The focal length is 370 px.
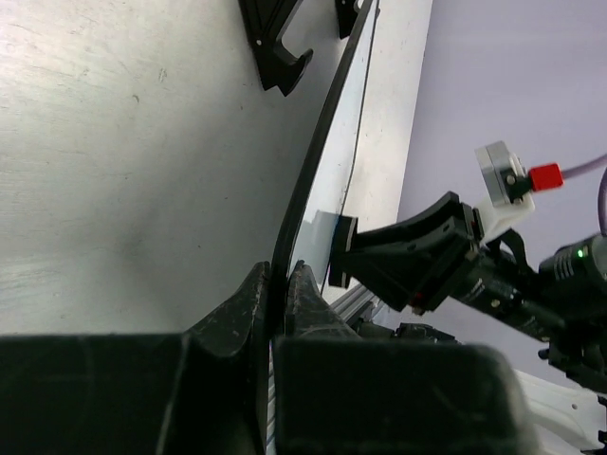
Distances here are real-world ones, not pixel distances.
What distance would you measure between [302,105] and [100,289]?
0.214m

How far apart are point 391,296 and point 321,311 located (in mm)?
268

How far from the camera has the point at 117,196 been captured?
0.168 metres

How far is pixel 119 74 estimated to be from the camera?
15.7 cm

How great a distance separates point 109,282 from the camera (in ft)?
0.566

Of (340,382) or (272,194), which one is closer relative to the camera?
(340,382)

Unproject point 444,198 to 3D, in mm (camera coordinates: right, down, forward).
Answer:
(136, -30, 342)

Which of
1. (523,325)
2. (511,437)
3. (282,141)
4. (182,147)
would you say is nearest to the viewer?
(511,437)

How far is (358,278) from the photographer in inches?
14.02

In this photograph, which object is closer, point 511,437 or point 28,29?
point 511,437

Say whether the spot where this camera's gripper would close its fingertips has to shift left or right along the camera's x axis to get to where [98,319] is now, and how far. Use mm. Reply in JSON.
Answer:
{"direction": "left", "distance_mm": 86}

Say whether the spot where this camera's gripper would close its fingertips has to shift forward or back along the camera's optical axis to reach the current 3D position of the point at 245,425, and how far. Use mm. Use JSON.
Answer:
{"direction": "back", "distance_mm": 81}

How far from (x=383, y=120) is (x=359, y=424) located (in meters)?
0.556

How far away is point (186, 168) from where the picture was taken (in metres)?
0.203

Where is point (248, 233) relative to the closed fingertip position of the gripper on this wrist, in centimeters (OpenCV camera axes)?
(-2.9, -1.5, 12.3)

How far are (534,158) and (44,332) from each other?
0.801 metres

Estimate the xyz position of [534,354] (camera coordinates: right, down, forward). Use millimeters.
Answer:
(480, 250, 742)

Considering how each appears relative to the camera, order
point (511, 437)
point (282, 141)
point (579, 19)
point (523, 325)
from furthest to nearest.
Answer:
point (579, 19), point (523, 325), point (282, 141), point (511, 437)

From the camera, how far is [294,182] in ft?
1.061

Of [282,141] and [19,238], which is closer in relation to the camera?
[19,238]

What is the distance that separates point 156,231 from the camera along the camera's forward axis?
0.633ft

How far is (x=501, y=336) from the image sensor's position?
0.766 m

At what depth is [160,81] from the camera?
0.579 ft

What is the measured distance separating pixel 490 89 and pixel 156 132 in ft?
2.401

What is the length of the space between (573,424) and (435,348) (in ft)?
1.934

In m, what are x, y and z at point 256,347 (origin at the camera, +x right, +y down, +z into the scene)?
(-0.009, 0.026, 0.082)

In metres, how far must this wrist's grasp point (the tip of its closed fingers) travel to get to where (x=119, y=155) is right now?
0.090
